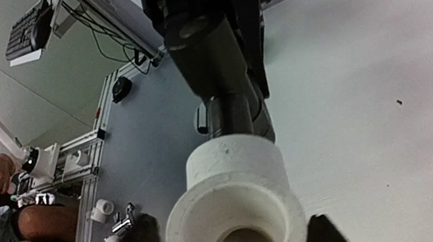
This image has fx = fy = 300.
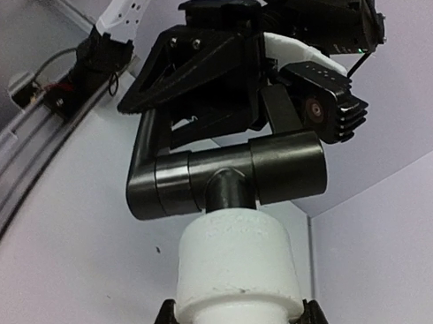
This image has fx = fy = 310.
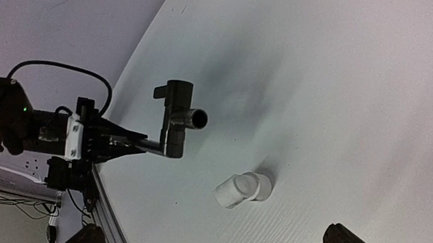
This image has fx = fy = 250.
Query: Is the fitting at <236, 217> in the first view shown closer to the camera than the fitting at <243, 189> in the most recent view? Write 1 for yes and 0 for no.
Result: 1
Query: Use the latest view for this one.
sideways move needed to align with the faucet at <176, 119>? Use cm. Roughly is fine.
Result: 5cm left.
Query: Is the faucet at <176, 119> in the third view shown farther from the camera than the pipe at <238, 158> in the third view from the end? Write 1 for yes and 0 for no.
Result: 1
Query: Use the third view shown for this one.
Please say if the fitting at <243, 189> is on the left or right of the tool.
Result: Right.
